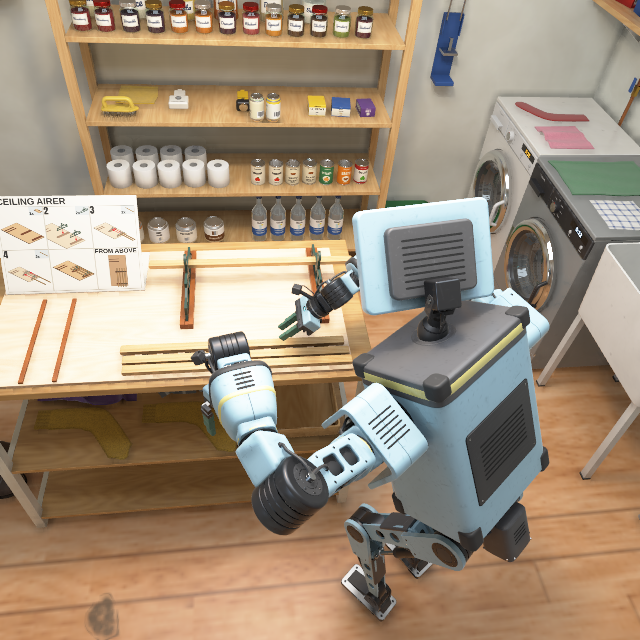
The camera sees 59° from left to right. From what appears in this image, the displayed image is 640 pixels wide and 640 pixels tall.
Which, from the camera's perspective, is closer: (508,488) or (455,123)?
(508,488)

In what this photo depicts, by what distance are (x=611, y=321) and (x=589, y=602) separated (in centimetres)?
104.8

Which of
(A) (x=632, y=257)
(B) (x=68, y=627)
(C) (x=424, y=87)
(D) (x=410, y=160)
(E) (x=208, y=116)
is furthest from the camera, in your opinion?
(D) (x=410, y=160)

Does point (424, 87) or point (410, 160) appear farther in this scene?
point (410, 160)

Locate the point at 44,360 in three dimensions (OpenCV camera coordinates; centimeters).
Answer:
(-78.5, 11.5, 161.1)

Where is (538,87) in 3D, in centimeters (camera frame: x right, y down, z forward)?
(119.1, -126.7, 308.3)

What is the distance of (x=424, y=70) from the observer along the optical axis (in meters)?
2.938

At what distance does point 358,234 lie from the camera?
119.0cm

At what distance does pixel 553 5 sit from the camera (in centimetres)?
277.9

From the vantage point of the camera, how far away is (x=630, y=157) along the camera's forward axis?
2.690 m

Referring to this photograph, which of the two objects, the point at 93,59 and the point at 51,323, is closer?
the point at 51,323

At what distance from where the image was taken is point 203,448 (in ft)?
6.390

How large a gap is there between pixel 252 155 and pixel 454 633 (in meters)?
2.463

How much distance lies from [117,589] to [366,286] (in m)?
1.540

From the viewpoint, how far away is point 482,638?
198.0cm

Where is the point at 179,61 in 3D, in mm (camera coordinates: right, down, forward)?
(-685, -1260, 2759)

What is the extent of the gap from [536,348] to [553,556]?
3.114 feet

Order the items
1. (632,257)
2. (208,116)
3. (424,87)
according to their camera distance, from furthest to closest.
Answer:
(424,87) → (208,116) → (632,257)

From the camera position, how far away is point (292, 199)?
3418 mm

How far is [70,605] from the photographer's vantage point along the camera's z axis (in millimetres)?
1963

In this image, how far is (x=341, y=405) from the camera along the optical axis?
2.111m

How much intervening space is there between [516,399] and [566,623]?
49.57 inches

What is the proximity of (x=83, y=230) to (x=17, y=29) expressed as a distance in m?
1.477
